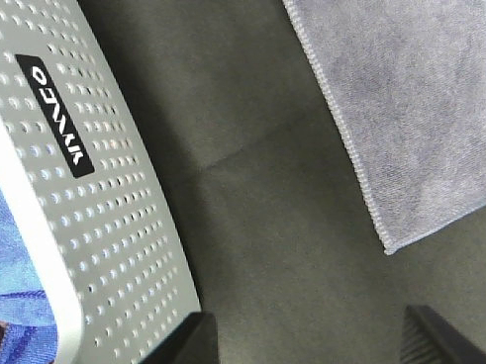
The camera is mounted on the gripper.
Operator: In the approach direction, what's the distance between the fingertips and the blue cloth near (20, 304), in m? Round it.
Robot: 0.17 m
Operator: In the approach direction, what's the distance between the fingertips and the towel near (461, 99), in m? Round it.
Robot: 0.21 m
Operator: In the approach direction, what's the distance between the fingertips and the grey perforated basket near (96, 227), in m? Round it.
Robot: 0.11 m
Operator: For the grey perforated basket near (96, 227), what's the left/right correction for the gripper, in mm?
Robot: 95 mm to the left
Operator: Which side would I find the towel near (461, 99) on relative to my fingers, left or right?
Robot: right
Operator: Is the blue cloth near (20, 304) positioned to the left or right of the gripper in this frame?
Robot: left
